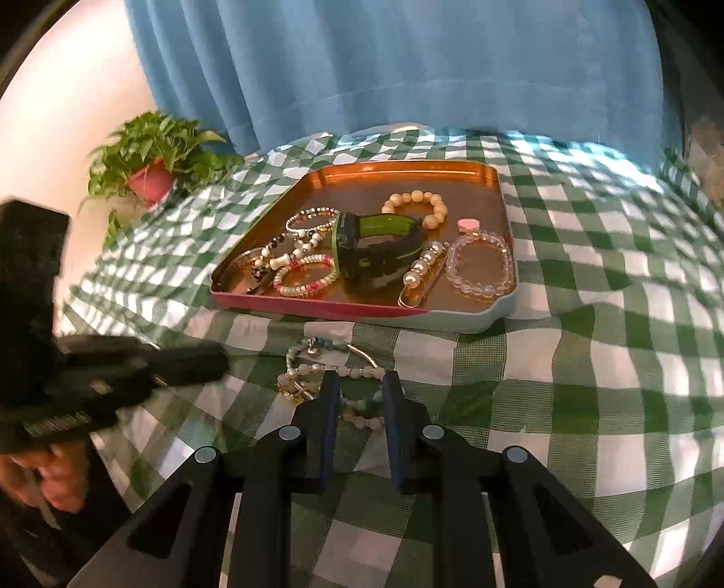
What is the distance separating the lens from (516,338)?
0.127 meters

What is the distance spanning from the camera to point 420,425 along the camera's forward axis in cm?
8.4

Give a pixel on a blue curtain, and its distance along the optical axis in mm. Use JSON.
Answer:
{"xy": [385, 68], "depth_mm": 391}

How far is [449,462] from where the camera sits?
0.064m

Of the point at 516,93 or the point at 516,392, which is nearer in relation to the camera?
the point at 516,392

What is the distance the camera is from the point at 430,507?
9.4cm

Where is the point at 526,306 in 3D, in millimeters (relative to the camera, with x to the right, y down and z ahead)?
(103, 0, 151)

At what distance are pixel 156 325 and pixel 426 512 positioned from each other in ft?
0.914

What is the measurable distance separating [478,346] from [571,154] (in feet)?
1.503

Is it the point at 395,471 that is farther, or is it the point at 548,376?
the point at 548,376

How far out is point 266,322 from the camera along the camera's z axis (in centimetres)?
18.5

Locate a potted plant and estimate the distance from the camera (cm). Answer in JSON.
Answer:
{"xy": [152, 181], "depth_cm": 49.4}

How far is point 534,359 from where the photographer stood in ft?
0.391

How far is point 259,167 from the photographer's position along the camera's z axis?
0.481 metres

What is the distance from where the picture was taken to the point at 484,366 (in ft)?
0.415

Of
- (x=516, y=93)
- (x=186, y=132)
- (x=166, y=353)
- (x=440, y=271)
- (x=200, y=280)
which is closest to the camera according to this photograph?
(x=166, y=353)

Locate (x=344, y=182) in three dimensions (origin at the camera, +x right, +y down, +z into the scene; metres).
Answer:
(-0.022, -0.172, 0.355)

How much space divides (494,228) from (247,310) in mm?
214

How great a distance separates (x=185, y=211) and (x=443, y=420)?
1.888 ft
